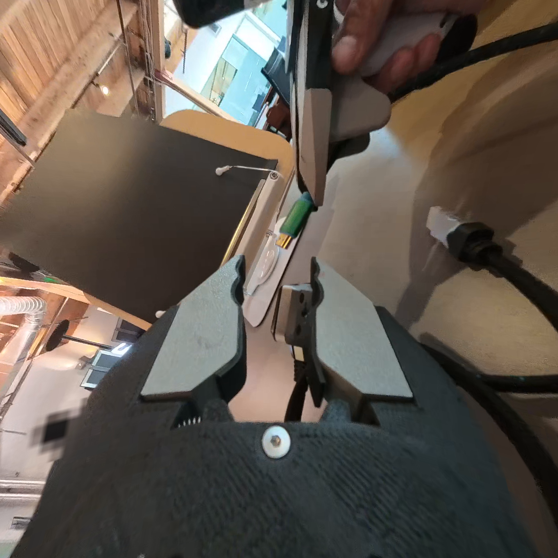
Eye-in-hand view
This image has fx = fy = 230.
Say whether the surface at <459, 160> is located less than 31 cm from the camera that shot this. Yes
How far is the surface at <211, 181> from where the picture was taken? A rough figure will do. 35 cm
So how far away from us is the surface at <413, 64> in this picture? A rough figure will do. 16 cm
